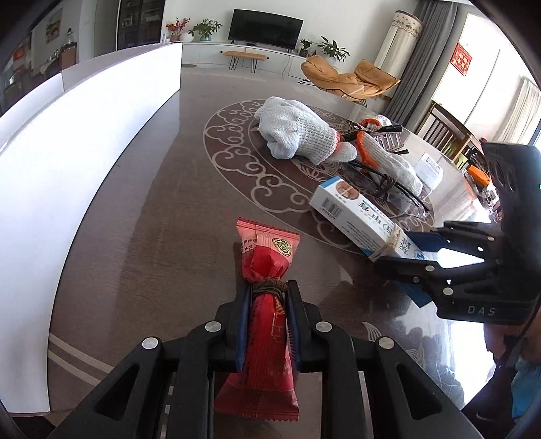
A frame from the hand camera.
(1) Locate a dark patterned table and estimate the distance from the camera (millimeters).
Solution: (152,236), 130 mm
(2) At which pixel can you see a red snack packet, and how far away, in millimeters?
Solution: (267,270), 112 mm
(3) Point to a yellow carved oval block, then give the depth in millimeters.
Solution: I don't see the yellow carved oval block anywhere in the frame.
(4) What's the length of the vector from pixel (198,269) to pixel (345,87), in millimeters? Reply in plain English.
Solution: Approximately 1777 mm.
